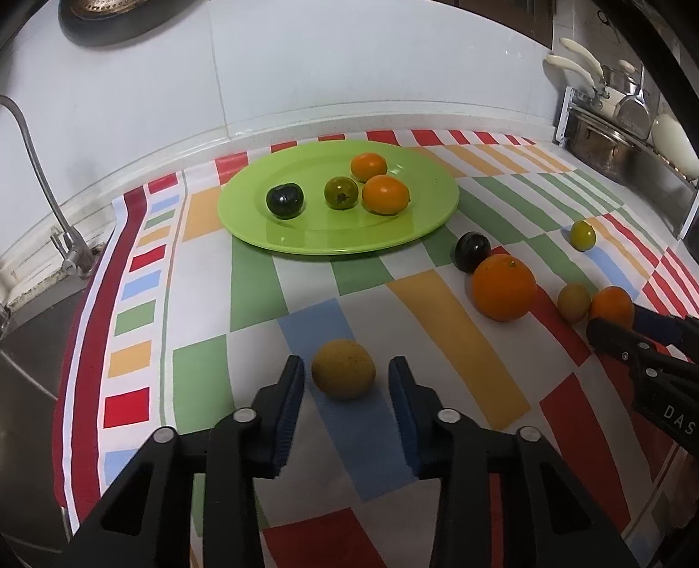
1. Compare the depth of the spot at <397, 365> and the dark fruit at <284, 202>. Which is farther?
dark fruit at <284, 202>
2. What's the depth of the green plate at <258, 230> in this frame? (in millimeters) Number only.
192
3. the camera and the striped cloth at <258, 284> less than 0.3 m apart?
Yes
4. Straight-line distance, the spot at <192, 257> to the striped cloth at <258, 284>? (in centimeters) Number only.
7.5
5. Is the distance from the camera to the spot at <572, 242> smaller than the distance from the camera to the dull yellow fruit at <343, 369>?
No
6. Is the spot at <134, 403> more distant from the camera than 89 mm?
Yes
